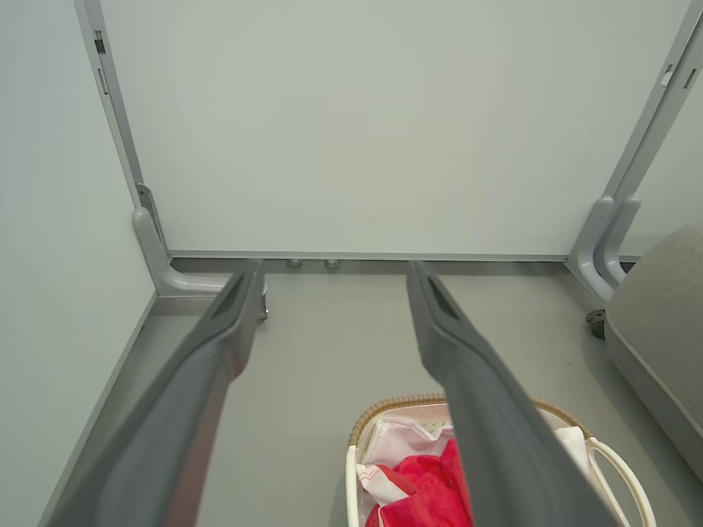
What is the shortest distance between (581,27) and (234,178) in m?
0.640

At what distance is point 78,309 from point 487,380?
1.682ft

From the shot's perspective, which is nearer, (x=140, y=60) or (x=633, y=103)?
(x=140, y=60)

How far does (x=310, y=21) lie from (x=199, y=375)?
600 mm

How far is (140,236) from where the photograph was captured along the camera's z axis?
0.571 m

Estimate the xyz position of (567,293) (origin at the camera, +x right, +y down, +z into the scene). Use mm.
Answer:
(505, 69, 872)

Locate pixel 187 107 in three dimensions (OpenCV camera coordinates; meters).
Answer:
(-0.278, -0.267, 0.581)

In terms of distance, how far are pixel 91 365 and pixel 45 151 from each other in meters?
0.279

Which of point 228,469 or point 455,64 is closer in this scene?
point 228,469

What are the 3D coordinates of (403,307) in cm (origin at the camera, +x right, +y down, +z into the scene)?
(11.3, 9.3, 78.8)

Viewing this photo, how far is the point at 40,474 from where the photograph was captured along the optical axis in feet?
1.180

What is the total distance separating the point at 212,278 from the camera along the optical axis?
67.9 centimetres

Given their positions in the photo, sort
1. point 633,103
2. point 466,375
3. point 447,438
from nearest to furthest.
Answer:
1. point 466,375
2. point 447,438
3. point 633,103

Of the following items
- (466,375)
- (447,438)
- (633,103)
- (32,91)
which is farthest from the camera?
(633,103)

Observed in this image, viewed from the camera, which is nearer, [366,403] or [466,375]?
[466,375]

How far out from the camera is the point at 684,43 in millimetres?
611

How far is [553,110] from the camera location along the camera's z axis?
0.655 meters

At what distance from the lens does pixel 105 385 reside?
1.612 ft

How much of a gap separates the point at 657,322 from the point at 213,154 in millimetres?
770

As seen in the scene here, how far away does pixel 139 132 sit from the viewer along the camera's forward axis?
596mm

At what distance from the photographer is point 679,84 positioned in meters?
0.655

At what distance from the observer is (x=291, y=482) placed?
19.75 inches

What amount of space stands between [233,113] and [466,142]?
0.423m
